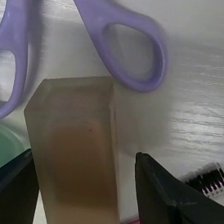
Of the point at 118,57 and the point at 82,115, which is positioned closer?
the point at 82,115

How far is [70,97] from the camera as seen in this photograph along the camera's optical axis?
123 mm

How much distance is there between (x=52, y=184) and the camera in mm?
125

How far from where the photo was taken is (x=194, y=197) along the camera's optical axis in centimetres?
9.1

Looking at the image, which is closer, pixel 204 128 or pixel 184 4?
pixel 184 4

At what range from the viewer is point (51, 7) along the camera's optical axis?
12.5 cm

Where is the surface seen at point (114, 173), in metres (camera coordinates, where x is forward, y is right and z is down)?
(0.125, 0.001, 0.024)

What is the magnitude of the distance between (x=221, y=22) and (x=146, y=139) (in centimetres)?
5.9

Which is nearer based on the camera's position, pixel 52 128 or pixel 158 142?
pixel 52 128

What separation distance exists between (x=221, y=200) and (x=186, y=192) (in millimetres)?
81

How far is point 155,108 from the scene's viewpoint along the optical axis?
0.470 feet

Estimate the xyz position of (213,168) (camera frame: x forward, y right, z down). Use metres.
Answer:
(0.156, 0.049, 0.027)

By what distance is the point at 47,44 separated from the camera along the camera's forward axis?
0.433 feet

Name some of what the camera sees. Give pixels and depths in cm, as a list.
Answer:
- purple scissor-handled lash curler (90, 2): 12.1 cm

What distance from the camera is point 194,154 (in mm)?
153

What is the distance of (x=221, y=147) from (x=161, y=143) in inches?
1.10

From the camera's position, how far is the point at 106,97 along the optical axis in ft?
0.403
